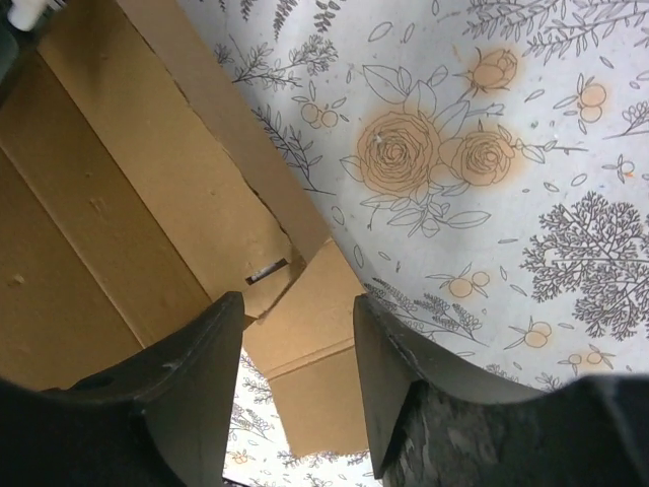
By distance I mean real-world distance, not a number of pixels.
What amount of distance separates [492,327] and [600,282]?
5.6 centimetres

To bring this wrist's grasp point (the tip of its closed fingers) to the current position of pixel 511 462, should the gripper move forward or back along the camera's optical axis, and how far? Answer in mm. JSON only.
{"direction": "back", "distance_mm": 102}

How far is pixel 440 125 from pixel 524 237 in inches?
2.77

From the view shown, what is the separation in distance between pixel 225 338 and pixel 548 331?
0.19 meters

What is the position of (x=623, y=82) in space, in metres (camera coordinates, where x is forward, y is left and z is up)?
(0.201, -0.132, 0.071)

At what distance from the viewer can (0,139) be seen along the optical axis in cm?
17.9

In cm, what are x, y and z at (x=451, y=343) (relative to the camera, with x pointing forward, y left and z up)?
(24.4, -7.0, -5.5)

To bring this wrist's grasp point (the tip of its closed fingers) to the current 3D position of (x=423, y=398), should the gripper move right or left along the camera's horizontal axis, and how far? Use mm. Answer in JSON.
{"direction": "right", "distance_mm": 25}

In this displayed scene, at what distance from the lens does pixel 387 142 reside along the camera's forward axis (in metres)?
0.22

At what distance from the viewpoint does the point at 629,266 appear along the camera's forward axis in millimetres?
220

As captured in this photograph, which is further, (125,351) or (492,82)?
(492,82)

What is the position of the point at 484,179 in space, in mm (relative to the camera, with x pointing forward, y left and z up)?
(220, -78, 32)

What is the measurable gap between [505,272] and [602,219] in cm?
5.0

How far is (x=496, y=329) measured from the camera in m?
0.24

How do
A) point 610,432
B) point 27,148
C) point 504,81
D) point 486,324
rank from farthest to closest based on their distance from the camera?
point 486,324 → point 504,81 → point 27,148 → point 610,432

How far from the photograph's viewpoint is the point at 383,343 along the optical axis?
0.326ft

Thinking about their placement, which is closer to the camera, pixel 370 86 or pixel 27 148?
pixel 27 148

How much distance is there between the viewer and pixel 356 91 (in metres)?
0.22

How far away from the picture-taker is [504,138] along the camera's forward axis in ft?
0.70

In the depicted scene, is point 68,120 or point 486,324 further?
point 486,324

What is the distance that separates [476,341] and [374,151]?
0.381ft

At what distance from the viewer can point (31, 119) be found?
0.605 ft

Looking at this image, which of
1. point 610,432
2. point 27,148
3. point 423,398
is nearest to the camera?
point 610,432

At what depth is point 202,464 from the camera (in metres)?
0.09

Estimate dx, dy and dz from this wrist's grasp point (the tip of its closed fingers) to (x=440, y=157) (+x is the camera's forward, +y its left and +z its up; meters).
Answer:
(0.072, -0.066, 0.062)

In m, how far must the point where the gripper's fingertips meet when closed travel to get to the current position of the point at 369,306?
0.03
